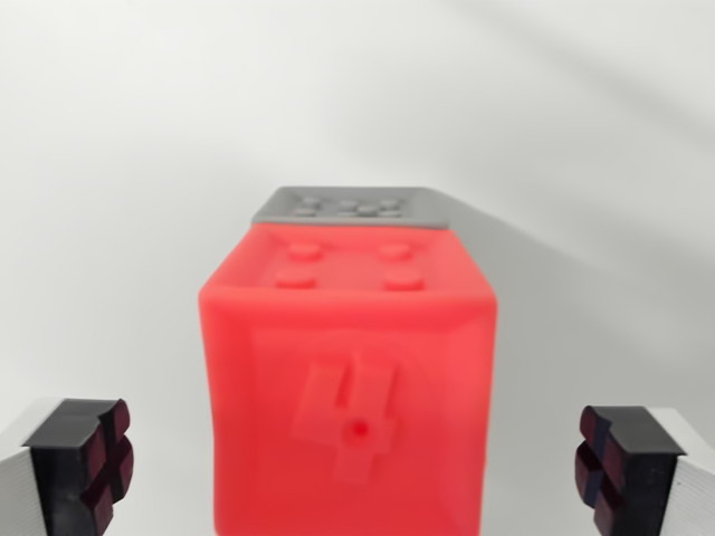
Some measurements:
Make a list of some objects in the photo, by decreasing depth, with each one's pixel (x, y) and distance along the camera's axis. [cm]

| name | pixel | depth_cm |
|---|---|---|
| gray plastic block | [312, 206] | 18.0 |
| red plastic cube | [350, 369] | 10.4 |

